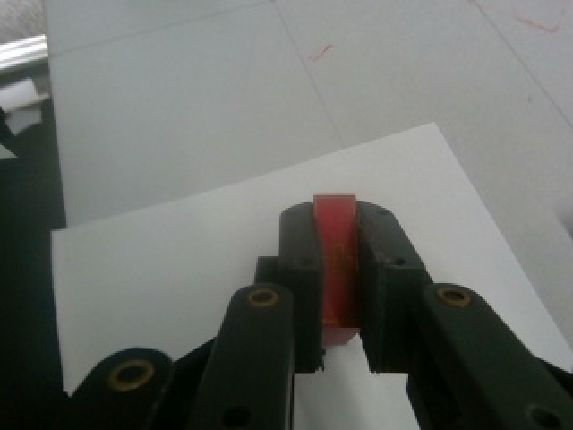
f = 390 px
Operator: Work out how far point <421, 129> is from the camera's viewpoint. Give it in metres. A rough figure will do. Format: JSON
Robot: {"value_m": 0.16}
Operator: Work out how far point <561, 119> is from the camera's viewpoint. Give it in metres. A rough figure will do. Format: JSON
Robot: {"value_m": 0.16}
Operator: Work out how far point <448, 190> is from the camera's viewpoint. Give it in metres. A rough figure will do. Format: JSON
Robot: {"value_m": 0.14}
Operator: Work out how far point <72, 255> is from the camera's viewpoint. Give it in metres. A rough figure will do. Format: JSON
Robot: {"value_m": 0.14}
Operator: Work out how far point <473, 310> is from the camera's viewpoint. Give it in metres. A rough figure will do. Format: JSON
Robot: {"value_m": 0.07}
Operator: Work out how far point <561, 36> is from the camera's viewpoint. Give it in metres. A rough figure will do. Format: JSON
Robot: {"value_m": 0.17}
